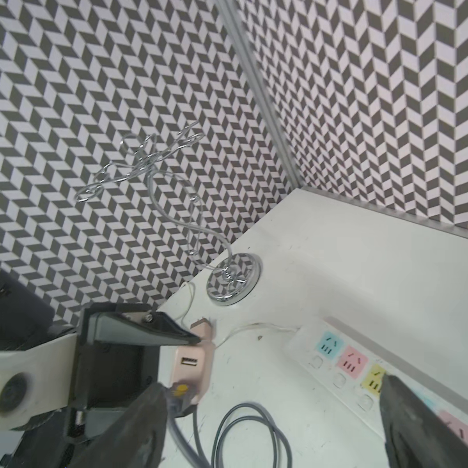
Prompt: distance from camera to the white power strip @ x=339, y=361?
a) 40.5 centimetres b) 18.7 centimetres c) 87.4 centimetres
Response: a

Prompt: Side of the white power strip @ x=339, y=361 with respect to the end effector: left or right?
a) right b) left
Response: a

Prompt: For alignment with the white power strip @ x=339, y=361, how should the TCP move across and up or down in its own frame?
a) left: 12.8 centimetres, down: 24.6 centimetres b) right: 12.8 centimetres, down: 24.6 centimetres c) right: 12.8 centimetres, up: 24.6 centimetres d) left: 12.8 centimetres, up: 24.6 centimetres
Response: b

